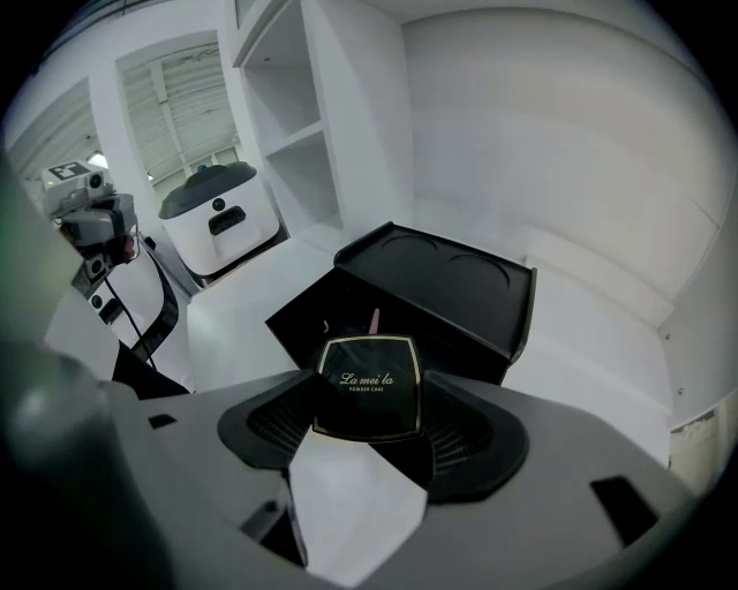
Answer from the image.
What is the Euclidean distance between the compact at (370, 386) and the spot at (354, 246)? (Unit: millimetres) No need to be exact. 205
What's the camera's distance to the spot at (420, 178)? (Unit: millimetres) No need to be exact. 365
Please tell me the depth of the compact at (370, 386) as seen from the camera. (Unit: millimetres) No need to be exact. 89
